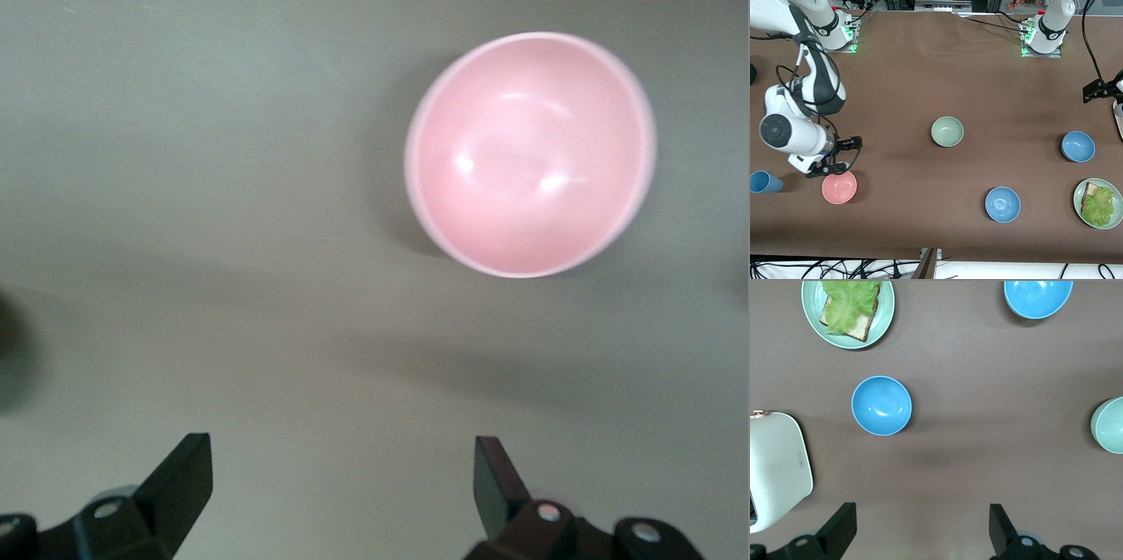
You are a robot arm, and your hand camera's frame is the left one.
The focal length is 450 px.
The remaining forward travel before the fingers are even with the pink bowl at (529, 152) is 149 mm.
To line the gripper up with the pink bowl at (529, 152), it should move 113 mm right and 129 mm up.
